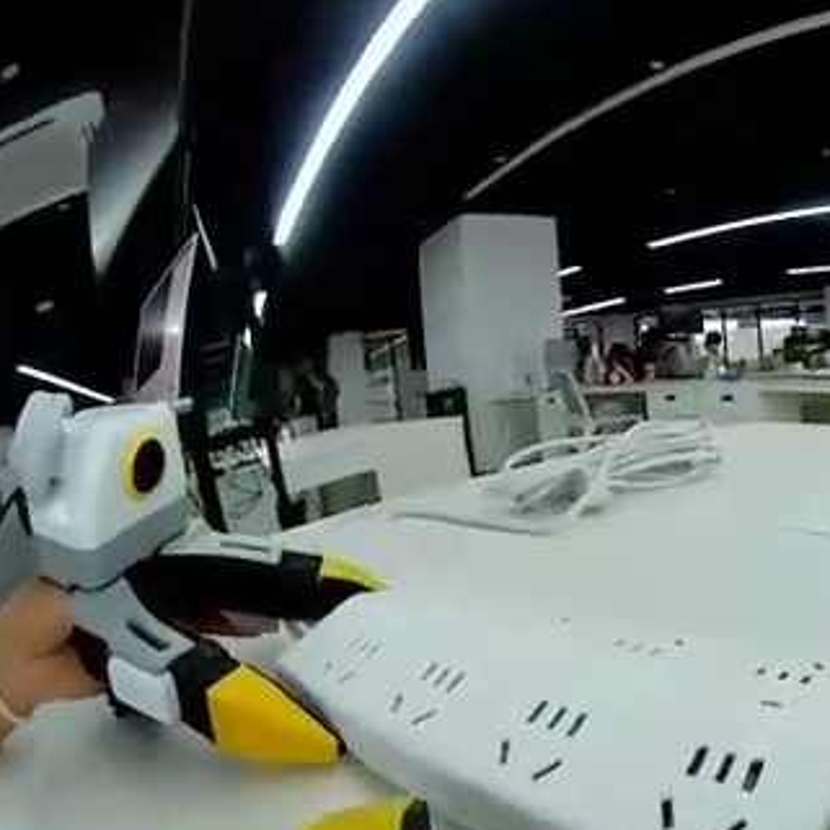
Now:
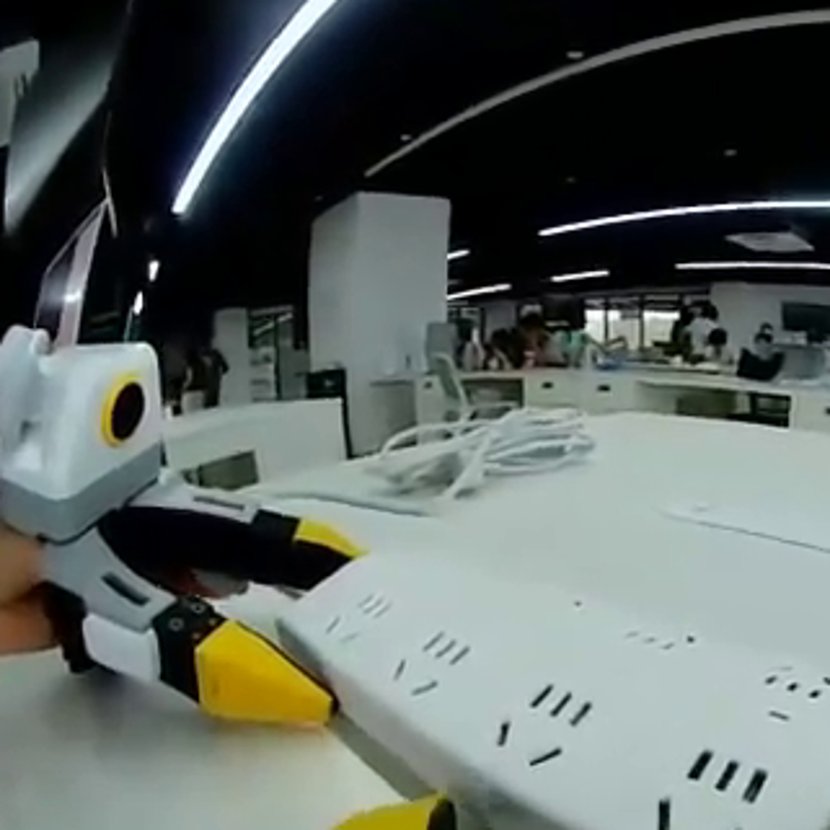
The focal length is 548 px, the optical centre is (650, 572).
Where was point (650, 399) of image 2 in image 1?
[774, 407]
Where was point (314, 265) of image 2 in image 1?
[425, 288]
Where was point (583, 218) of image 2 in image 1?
[689, 228]
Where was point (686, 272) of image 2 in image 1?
[798, 277]
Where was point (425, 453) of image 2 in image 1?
[548, 471]
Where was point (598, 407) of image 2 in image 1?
[723, 417]
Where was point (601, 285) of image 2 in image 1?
[715, 295]
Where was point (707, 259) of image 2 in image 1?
[817, 263]
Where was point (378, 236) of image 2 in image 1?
[487, 257]
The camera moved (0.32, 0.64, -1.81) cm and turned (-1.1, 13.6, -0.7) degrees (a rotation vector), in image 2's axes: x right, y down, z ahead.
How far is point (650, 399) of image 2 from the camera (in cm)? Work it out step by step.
Match in image 1: (774, 407)
Lens distortion: too large to triangulate
Estimated depth ≈ 272.3 cm
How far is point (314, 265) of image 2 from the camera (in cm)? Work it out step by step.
Match in image 1: (425, 288)
Lens distortion: too large to triangulate
Estimated depth ≈ 366.4 cm
